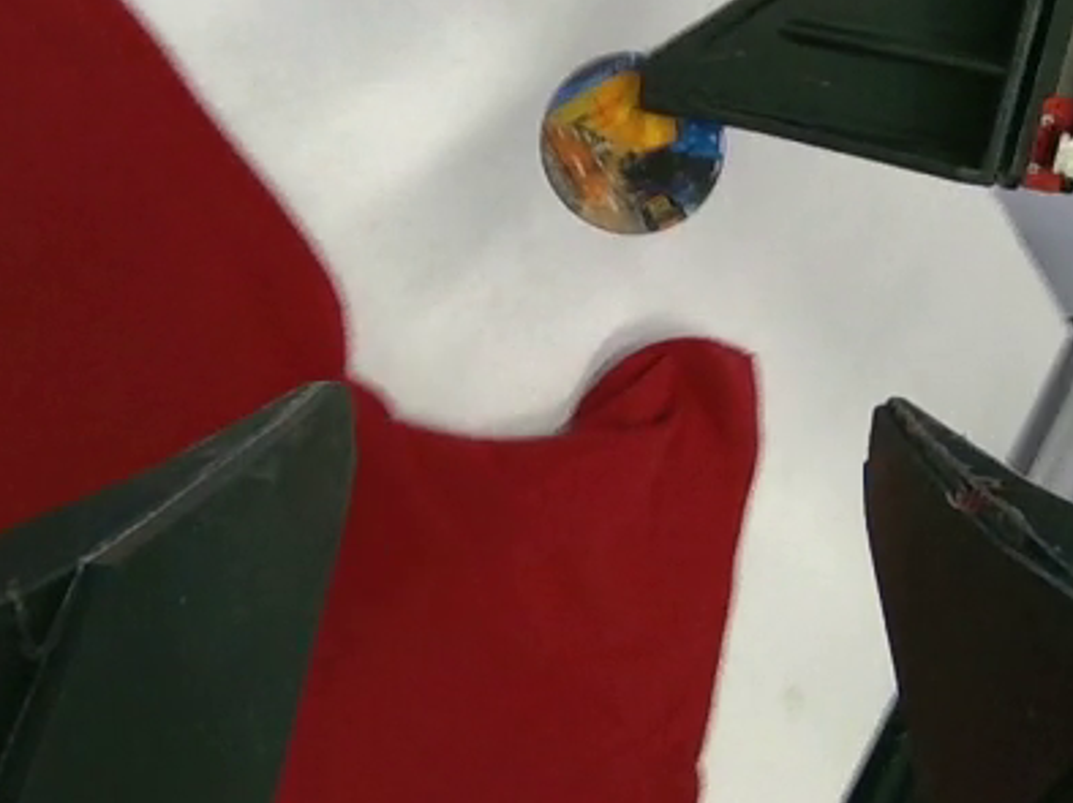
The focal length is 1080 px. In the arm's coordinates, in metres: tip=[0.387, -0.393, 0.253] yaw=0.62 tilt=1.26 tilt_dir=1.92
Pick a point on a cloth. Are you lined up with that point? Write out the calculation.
Cloth: at (42, 281)
Spot straight below the gripper: (148, 505)
Offset right in the picture: about -0.039 m
Offset up in the picture: about 0.062 m
Picture right, in the arm's axes = (cos(yaw), sin(yaw)) = (cos(0.62), sin(0.62)) = (0.814, 0.581)
Picture up, in the arm's axes = (-sin(yaw), cos(yaw)) = (-0.581, 0.814)
Move = offset right * picture right + offset up * picture up = -0.039 * (0.814, 0.581) + 0.062 * (-0.581, 0.814) = (-0.068, 0.028) m
Goal = tip + move = (0.387, -0.393) + (-0.068, 0.028) = (0.319, -0.365) m
Length of the move = sqrt((-0.068)^2 + 0.028^2) = 0.074 m
Lined up (within 0.02 m)? 0.074 >= 0.02, so no
